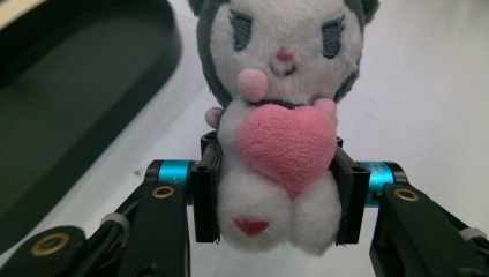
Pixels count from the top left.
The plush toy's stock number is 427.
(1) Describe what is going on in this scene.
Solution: A two-fingered gripper is clasping a soft plush character from both sides. Below it is a pale, plain surface, with part of a dark tray off to the left.
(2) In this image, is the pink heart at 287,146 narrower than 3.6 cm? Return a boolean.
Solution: True
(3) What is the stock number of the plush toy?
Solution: Stock number 427
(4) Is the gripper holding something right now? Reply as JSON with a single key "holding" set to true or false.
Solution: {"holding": true}
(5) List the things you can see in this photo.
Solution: A plush toy with a heart, a black gripper with blue parts, and a dark tray on a white surface.
